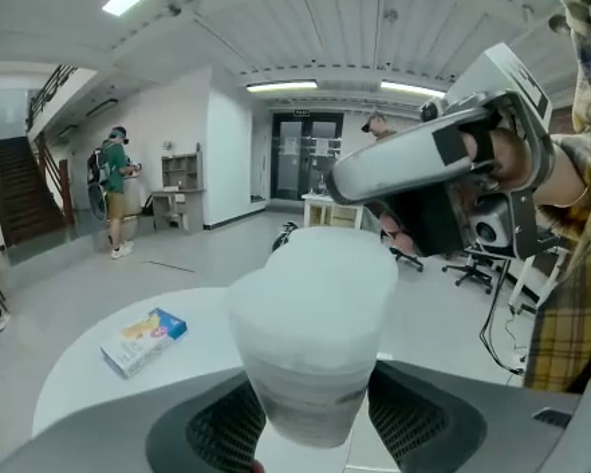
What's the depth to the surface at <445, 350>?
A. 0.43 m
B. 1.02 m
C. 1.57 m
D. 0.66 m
B

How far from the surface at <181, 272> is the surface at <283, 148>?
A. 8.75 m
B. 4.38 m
B

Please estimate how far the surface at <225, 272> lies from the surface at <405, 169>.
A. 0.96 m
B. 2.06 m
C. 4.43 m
B

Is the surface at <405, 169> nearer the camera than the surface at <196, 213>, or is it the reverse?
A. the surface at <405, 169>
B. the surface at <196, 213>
A

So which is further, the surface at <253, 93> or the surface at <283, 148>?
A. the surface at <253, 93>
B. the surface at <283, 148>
B

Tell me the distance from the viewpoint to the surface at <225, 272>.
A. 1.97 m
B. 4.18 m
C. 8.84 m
A

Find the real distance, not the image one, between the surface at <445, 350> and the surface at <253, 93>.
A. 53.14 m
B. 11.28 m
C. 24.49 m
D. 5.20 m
D

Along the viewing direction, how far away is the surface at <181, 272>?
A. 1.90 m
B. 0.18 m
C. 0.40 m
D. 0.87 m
A

